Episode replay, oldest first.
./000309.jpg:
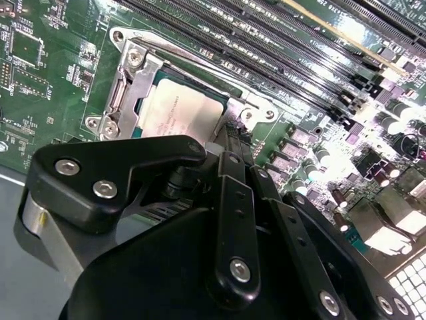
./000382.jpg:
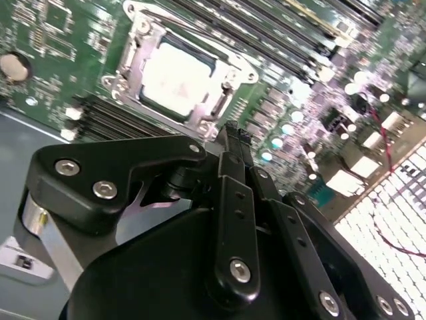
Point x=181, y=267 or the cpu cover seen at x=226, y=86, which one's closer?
point x=181, y=267
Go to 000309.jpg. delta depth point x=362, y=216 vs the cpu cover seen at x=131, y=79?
3.0 cm
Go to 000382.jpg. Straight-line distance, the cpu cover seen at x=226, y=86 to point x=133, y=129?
8.6 cm
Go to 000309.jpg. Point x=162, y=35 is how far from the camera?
13.7 cm
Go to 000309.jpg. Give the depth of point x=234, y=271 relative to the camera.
6.2 cm
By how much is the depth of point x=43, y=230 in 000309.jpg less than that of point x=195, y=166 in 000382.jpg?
3.5 cm
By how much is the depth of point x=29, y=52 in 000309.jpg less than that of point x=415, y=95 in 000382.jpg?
3.8 cm
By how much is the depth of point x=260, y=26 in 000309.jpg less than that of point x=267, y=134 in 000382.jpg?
8.5 cm
